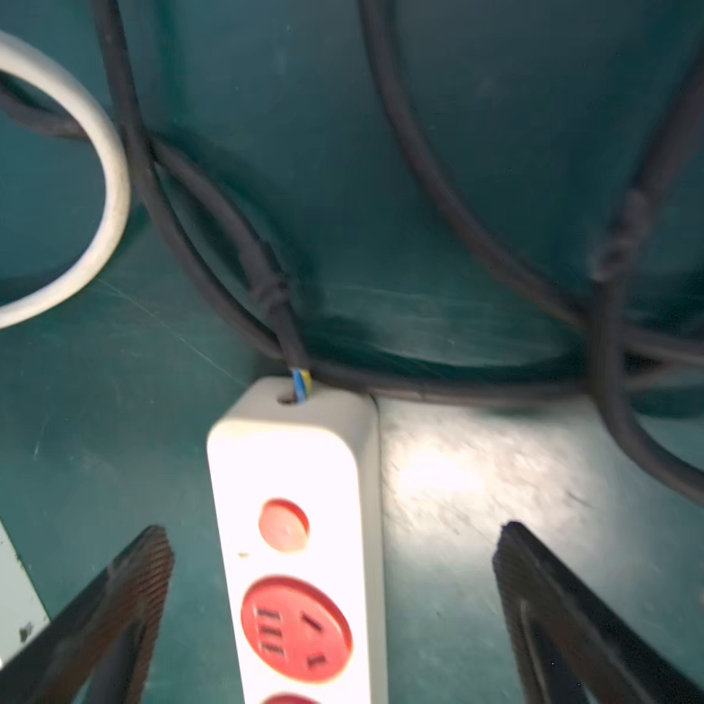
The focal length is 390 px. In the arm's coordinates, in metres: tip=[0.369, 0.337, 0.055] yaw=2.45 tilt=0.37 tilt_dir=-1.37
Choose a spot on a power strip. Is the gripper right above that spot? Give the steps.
Power strip: at (295, 458)
Going straight down, the gripper lands at: (340, 522)
Offset right in the image ≈ -0.012 m
Offset up in the image ≈ 0.016 m
Image right, in the arm's axes = (cos(yaw), sin(yaw)) = (cos(2.45), sin(2.45)) = (-0.770, 0.638)
Image up, in the arm's axes = (-sin(yaw), cos(yaw)) = (-0.638, -0.770)
Move = offset right × image right + offset up × image up = -0.012 × (-0.770, 0.638) + 0.016 × (-0.638, -0.770) = (-0.001, -0.020) m
Target = tip + move = (0.369, 0.337) + (-0.001, -0.020) = (0.368, 0.317) m
Length of the move = √((-0.001)² + (-0.020)²) = 0.02002 m
Lined up (within 0.02 m)? 0.02002 ≥ 0.02, so no
